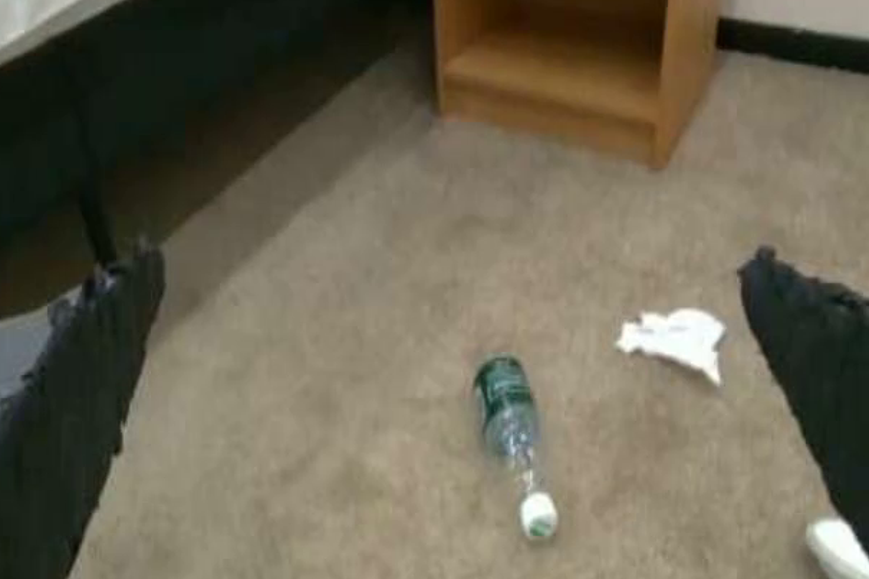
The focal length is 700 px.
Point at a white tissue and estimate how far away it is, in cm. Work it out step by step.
Position in the image: (687, 334)
Edge pixels: (670, 359), (687, 309)
Span in pixels = √((687 − 670)² + (359 − 309)²) = 53 px
Real span ≈ 6.1 cm
Depth = focal length × real span ÷ span in pixels = 700 × 6.1 ÷ 53 = 80.6 cm
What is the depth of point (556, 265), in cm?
92.3
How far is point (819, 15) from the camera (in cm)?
118.2
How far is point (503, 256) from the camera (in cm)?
94.8
